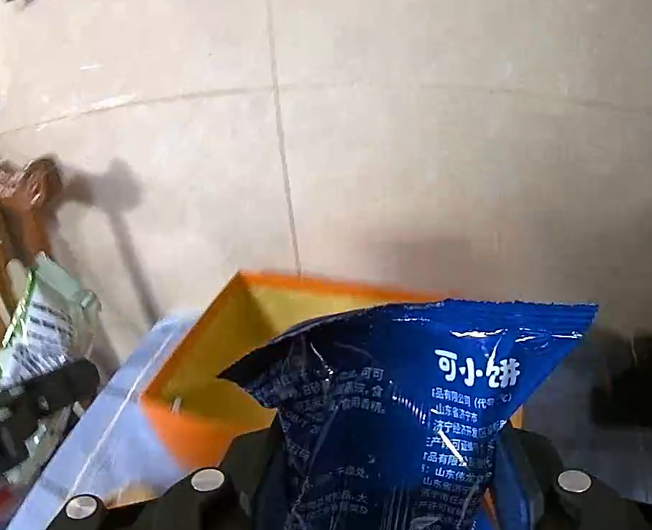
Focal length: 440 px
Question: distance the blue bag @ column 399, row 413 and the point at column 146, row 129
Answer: 52.8 cm

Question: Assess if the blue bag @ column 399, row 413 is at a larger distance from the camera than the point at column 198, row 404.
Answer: no

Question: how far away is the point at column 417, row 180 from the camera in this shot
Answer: 43.5 cm

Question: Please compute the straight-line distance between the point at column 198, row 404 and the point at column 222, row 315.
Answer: 10.5 cm

